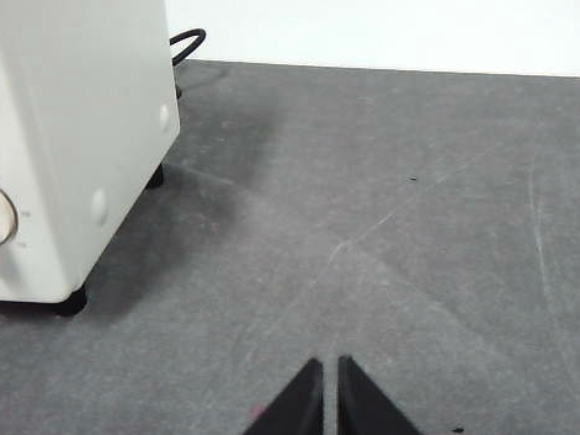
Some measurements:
between the surface at column 575, row 325 and the surface at column 528, row 206 which is further from camera
Use a full sentence.
Answer:
From the camera's viewpoint, the farther of the surface at column 575, row 325 and the surface at column 528, row 206 is the surface at column 528, row 206.
Let me check the distance from the surface at column 228, row 95 to the surface at column 24, row 234. (in metres) Use a full sentence.
Answer:
The segment joining the surface at column 228, row 95 and the surface at column 24, row 234 has a length of 0.367 m.
Please report the distance between the lens and the surface at column 145, row 215. (in metres) Use a full sentence.
Answer:
Relative to the camera, the surface at column 145, row 215 sits at a depth of 0.386 m.
Need depth of the surface at column 213, row 396 from the camera. (in metres) Use a full sentence.
Answer:
The surface at column 213, row 396 appears at a camera distance of 0.255 m.
What's the as-the-crow-flies distance from the surface at column 213, row 396 to the surface at column 145, row 215, in metres? Use a full sentence.
Answer:
From the surface at column 213, row 396 to the surface at column 145, row 215 it is 0.168 m.
Is the surface at column 24, row 234 out past 0.3 m from the camera?
Answer:
no
Measured from the camera, is the surface at column 228, row 95 farther than the surface at column 451, row 149?
Answer:
yes
How far is the surface at column 451, row 149 away from the surface at column 575, row 325, in metres? Use a full sentence.
Answer:
The estimated distance from the surface at column 575, row 325 to the surface at column 451, row 149 is 0.224 m.
